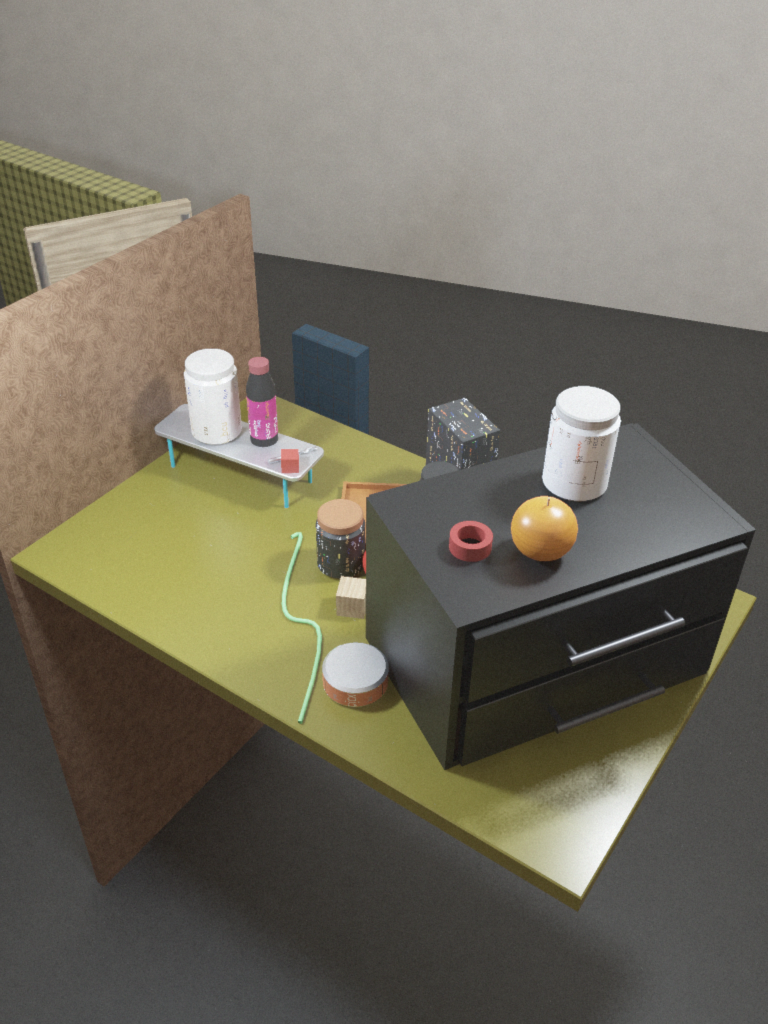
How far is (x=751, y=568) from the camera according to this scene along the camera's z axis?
9.222ft

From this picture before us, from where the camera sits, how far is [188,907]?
201.8 cm

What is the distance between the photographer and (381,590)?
1.25 metres

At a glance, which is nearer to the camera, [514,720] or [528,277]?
[514,720]

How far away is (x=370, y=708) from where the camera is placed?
1.28 metres

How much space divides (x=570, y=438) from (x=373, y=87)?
295.5 cm

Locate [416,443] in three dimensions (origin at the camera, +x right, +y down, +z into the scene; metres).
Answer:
(0.104, -0.220, 3.242)

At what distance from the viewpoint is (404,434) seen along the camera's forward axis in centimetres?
327.9

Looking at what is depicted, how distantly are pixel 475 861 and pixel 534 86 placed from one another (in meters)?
2.66

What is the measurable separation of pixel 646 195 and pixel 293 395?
58.19 inches

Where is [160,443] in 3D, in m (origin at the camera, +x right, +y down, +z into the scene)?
(-0.370, -0.113, 1.668)

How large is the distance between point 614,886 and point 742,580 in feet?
3.44

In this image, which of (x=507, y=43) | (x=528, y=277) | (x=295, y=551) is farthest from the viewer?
(x=528, y=277)

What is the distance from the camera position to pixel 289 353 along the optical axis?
143.93 inches

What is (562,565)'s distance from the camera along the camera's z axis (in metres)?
1.13

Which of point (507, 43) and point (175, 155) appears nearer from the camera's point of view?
point (507, 43)

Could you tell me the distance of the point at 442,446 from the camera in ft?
4.96
